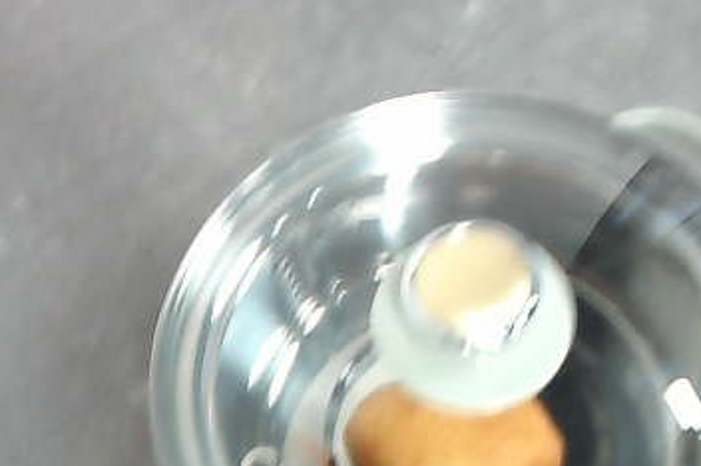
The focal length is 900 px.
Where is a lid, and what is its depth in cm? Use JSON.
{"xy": [658, 405], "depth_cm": 42.4}
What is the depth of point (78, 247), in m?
0.547
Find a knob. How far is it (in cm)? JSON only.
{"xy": [472, 313], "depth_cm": 29.3}
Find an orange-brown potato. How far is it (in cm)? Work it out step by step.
Location: (455, 451)
Endpoints: (346, 441), (562, 463)
Size in pixels = sqrt((562 - 346)^2 + (463 - 441)^2) = 217 px
Actual size: about 9.0 cm
Distance from the camera = focal length * actual size / size in pixels = 900 * 9.0 / 217 = 37.3 cm
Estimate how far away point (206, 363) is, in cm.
35.3
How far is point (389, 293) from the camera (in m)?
0.324
